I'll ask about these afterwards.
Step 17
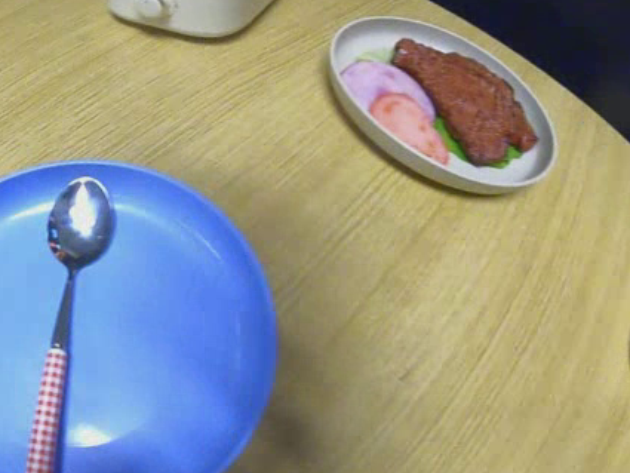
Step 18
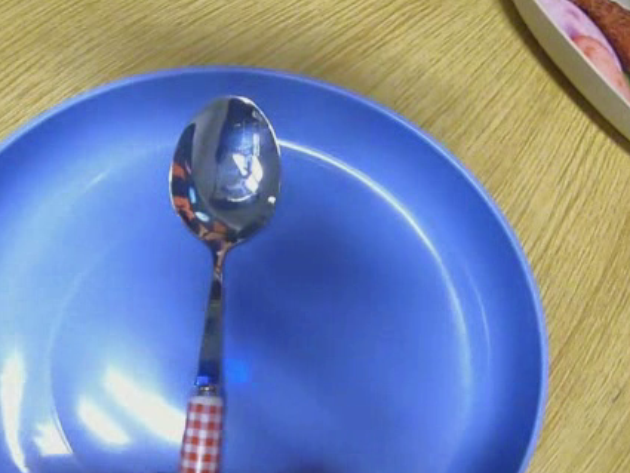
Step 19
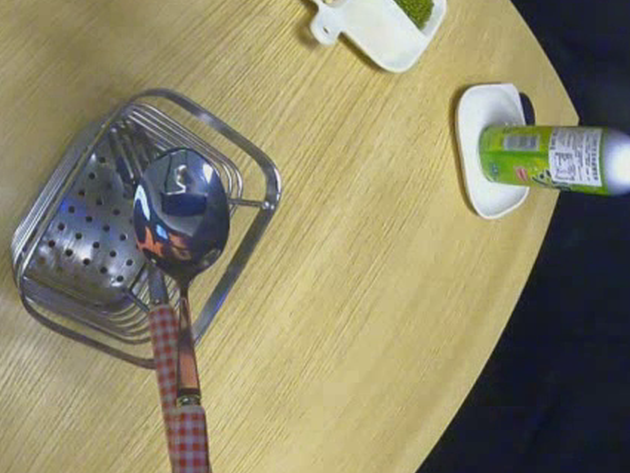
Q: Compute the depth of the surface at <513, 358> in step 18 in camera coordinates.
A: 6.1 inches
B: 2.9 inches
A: A
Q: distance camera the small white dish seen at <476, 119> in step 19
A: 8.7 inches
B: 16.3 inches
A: B
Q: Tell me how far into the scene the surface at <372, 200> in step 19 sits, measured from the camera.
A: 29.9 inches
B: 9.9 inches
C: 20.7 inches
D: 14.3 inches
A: D
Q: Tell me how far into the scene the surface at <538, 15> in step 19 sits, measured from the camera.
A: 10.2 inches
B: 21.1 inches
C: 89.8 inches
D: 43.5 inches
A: B
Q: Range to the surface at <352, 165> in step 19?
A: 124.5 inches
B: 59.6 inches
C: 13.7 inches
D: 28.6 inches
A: C
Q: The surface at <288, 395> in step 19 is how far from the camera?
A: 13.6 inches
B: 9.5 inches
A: A
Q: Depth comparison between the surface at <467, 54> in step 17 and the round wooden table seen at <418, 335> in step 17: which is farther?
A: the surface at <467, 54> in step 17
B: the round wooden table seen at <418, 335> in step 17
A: A
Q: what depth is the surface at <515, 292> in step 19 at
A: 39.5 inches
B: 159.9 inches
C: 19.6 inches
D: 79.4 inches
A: C
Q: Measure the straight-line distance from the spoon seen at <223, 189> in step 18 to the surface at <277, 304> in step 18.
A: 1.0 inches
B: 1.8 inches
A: B
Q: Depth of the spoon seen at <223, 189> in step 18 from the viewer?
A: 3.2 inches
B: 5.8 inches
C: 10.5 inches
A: B
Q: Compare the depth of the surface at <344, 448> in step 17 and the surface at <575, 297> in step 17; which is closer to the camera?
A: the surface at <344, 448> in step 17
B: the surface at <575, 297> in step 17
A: A
